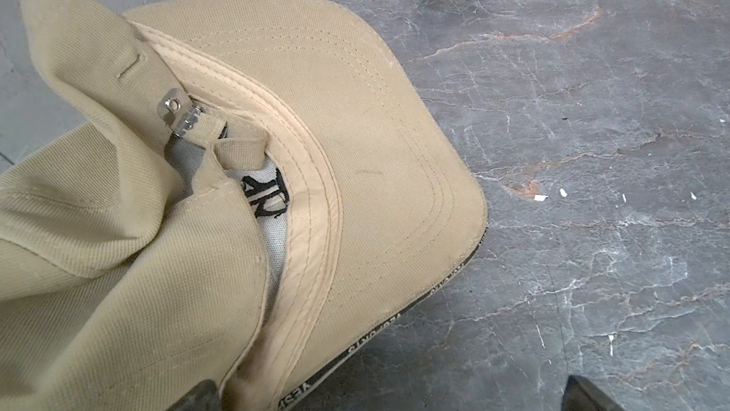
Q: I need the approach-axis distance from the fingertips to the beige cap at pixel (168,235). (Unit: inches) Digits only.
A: 2.3
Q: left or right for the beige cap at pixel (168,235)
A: left
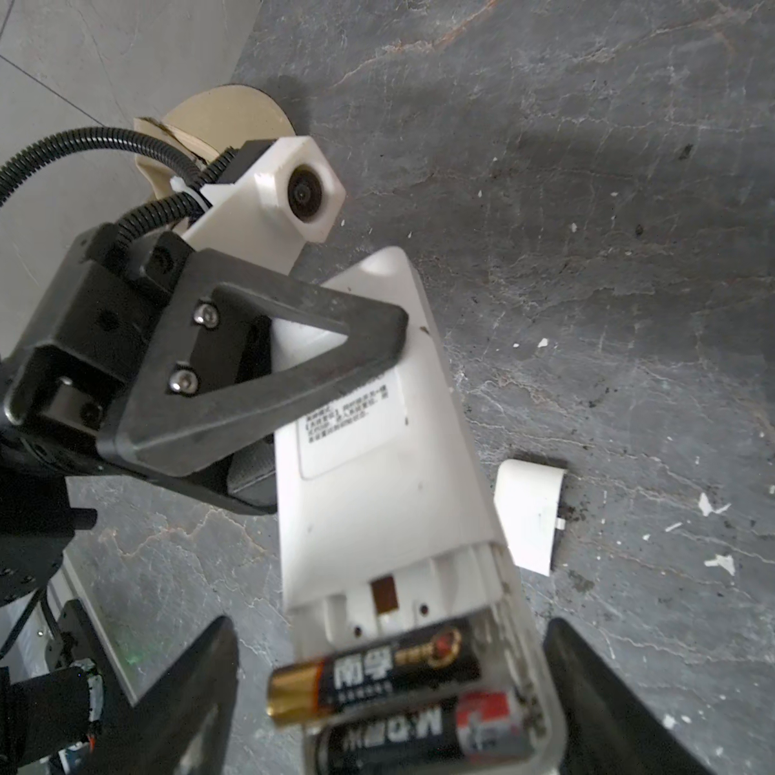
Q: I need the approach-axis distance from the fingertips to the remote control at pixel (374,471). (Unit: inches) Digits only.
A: 0.8
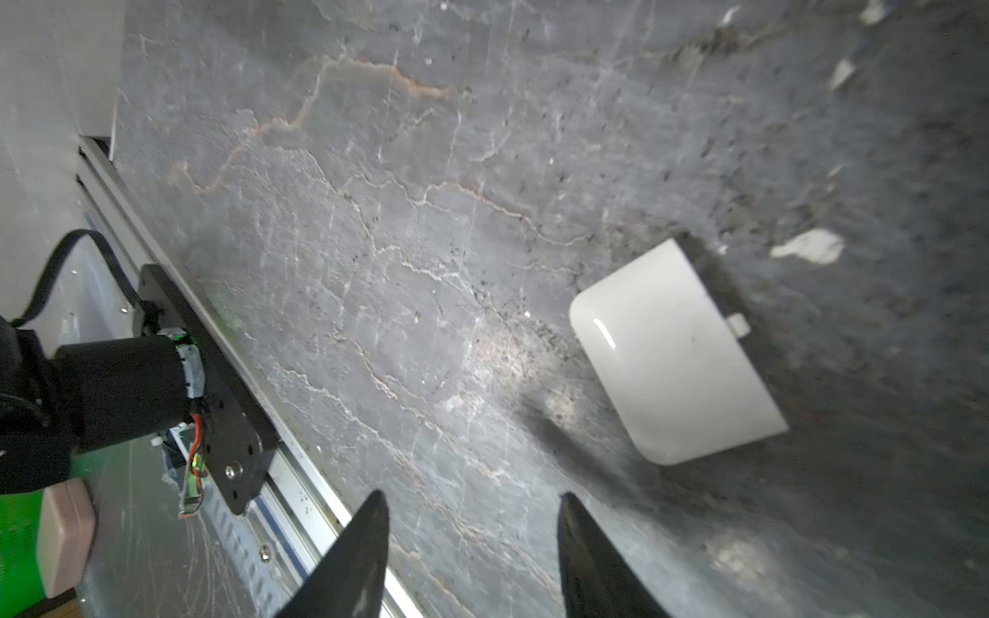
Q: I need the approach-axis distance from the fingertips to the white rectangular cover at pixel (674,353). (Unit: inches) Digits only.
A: 0.6
